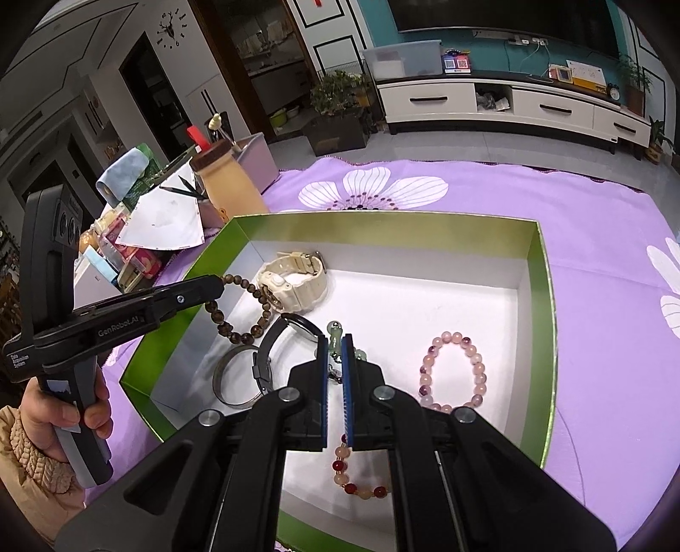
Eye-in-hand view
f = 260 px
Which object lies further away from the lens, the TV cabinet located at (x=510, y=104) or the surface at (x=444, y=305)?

The TV cabinet located at (x=510, y=104) is the more distant one.

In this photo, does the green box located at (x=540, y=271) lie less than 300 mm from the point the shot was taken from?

yep

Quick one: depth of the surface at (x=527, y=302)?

It's roughly 14.2 cm from the lens.

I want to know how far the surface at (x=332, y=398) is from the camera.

About 17.7 cm.

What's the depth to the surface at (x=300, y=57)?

276.1 cm or so.

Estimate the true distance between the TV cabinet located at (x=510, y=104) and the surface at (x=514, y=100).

Somewhere around 7.7 cm.

